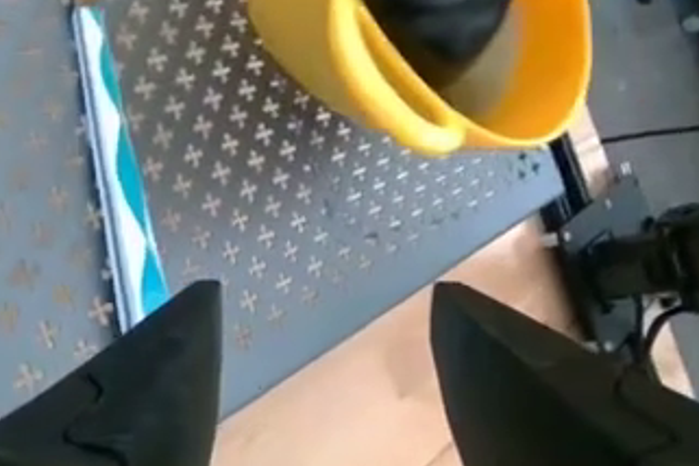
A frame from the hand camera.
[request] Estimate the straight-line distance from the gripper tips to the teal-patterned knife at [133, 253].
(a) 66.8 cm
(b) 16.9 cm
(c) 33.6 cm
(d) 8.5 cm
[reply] (d) 8.5 cm
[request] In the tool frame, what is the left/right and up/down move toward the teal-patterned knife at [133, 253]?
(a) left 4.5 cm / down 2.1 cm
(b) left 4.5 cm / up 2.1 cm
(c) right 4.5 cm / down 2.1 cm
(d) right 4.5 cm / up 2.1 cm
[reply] (a) left 4.5 cm / down 2.1 cm
